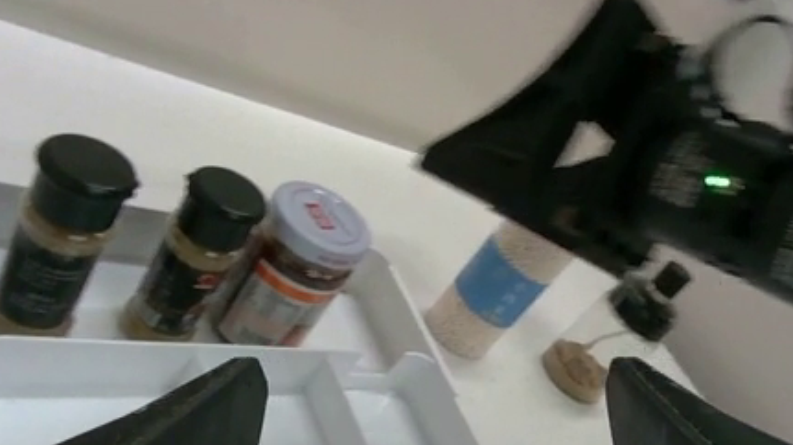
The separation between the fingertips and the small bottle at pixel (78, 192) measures nine inches.
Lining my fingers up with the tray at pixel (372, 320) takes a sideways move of two inches to the left.
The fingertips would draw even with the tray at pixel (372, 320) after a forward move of nine inches.
